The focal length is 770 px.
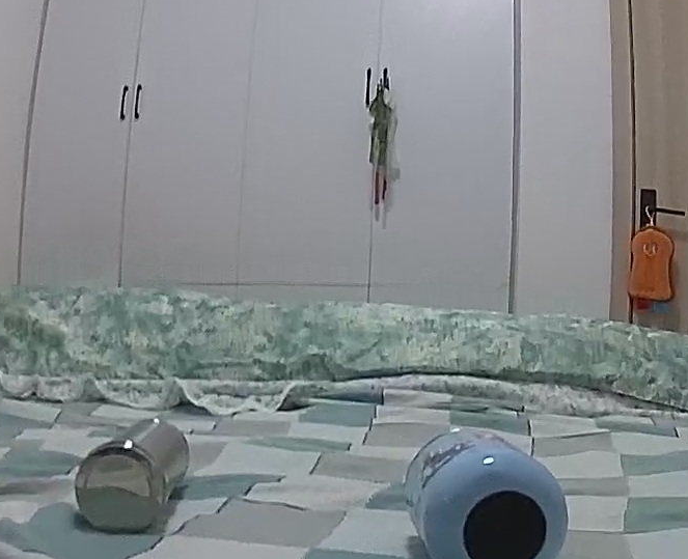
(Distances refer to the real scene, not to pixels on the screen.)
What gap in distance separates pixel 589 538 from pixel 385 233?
1927mm

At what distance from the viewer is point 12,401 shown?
39.63 inches

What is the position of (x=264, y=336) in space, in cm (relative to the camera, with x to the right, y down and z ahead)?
(-13.2, 9.3, 126.9)

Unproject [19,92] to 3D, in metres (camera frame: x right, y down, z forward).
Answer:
(-1.186, -0.724, 2.615)

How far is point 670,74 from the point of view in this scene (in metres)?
2.243

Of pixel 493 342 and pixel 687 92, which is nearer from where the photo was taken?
pixel 493 342

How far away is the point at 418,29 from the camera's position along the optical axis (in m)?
2.408

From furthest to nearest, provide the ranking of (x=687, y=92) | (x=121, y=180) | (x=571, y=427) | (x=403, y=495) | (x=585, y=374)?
(x=121, y=180)
(x=687, y=92)
(x=585, y=374)
(x=571, y=427)
(x=403, y=495)

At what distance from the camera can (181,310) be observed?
1.426 m

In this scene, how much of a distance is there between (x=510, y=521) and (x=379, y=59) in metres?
2.208

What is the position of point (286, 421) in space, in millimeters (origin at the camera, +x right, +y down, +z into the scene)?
(-74, 182, 980)

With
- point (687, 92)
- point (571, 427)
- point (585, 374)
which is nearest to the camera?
point (571, 427)

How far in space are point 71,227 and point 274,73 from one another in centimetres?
88.1

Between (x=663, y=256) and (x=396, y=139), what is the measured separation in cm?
88.5

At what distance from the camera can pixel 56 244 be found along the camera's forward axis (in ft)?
8.601

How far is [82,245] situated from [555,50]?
5.574 ft

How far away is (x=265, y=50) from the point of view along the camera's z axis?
2.508 m

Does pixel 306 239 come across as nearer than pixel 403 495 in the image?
No

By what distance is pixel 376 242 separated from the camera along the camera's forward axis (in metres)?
2.379

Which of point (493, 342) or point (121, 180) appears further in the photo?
point (121, 180)

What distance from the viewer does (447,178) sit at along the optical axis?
2349mm

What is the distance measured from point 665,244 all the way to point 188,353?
1.505 metres

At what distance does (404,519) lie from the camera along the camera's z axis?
52.7 cm
